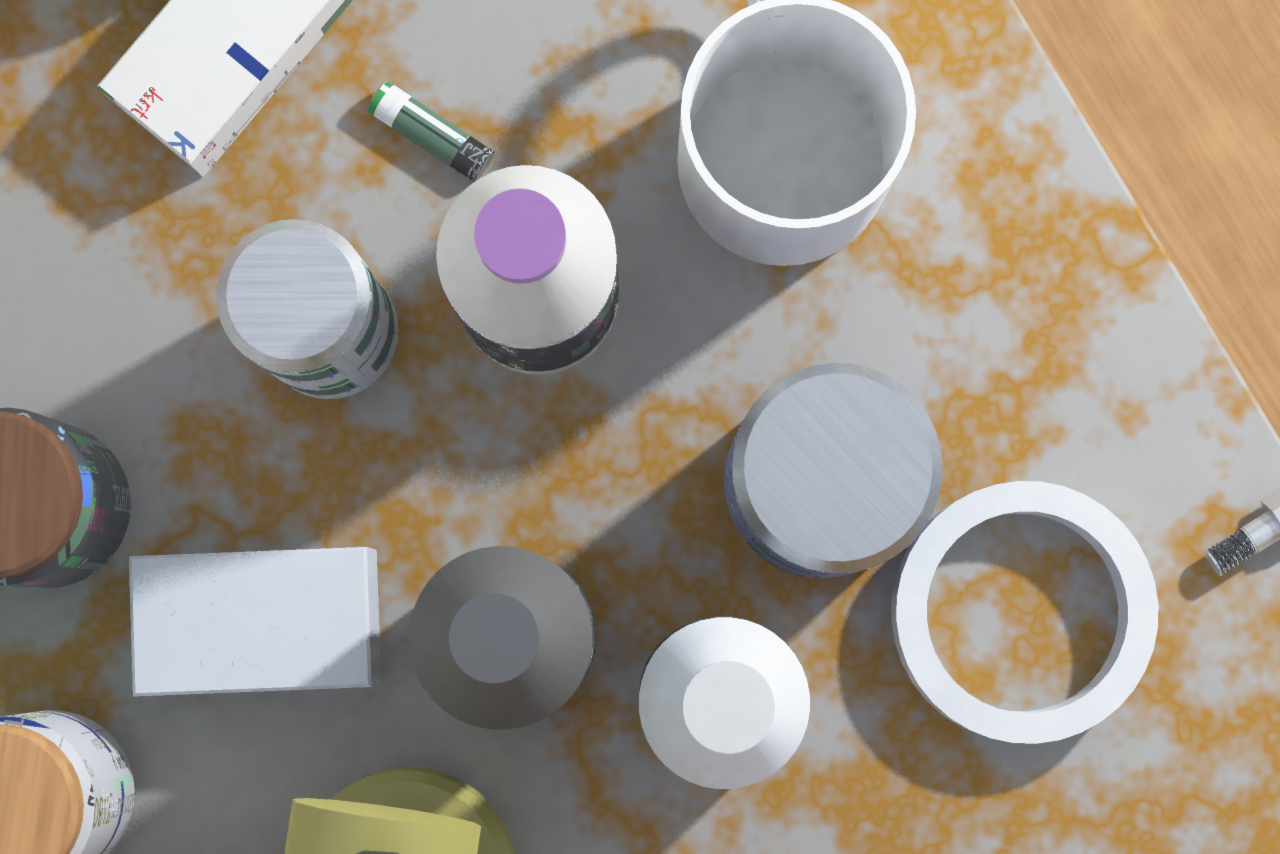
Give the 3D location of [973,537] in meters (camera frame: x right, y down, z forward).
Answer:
(0.128, 0.043, 1.195)

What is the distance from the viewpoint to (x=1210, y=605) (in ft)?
3.914

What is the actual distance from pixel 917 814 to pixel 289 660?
0.811 ft

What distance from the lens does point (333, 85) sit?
1.206 metres

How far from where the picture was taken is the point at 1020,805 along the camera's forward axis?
3.898ft

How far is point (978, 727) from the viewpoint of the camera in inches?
45.91

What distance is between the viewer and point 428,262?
1.202m

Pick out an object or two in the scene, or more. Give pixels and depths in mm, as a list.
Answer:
- bottle [501,637]: 1035 mm
- bolt [1248,537]: 1180 mm

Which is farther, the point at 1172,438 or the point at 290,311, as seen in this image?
the point at 1172,438

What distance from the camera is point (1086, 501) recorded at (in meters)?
1.172

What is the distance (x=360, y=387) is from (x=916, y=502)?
22.8cm

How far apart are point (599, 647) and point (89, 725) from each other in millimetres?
195

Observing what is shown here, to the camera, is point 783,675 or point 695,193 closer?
point 783,675

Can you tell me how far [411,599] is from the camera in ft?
3.915

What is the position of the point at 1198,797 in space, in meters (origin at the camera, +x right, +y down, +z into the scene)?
(0.214, 0.142, 1.188)

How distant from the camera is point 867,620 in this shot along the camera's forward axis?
1.193m

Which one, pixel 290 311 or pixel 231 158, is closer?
pixel 290 311

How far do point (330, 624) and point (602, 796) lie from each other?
128 millimetres
